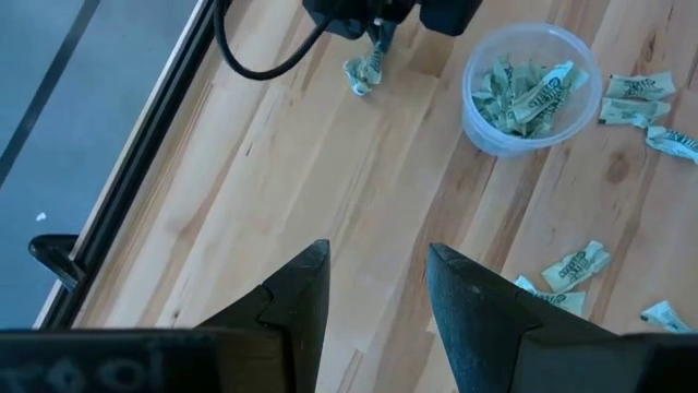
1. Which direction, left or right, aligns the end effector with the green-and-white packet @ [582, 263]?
Right, as far as I can tell.
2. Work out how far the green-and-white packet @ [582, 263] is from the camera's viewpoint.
Roughly 33.4 centimeters.
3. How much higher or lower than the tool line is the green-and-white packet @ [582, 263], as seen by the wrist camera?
Jog 11.6 centimeters down.
